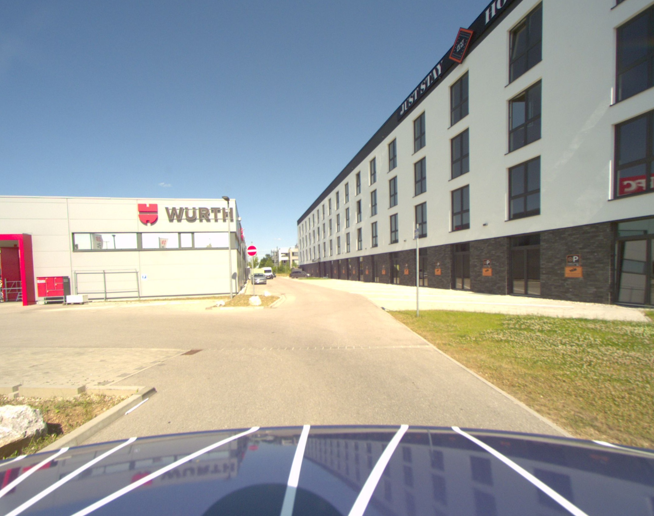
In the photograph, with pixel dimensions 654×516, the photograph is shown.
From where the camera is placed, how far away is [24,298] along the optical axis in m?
19.5

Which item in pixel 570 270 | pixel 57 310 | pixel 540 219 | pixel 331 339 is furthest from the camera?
pixel 57 310

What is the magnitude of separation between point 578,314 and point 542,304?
2.38m

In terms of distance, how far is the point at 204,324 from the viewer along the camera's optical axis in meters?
9.83

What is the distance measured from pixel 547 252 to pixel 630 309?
3341mm

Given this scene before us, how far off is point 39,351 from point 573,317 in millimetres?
15091

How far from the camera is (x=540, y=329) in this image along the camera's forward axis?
7366 mm

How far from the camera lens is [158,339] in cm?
783

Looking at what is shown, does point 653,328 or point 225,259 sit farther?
point 225,259

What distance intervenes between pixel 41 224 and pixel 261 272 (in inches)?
1044

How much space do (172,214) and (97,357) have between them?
14.3m

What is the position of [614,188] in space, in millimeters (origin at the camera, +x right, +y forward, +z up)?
(9727, 10825, 2314)

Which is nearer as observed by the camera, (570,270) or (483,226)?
(570,270)

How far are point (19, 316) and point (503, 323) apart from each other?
20.1 m

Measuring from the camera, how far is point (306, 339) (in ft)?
24.2

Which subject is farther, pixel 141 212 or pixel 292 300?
pixel 141 212

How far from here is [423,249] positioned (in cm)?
2129

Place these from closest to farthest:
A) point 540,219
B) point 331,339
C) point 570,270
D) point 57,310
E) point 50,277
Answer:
point 331,339, point 570,270, point 540,219, point 57,310, point 50,277

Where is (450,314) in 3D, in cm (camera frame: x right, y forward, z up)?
(429, 1033, -200)

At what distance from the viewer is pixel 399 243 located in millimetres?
24849

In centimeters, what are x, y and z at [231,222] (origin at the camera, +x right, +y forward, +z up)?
(-663, 1978, 241)

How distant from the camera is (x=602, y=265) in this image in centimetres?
1085

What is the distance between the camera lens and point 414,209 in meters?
22.7
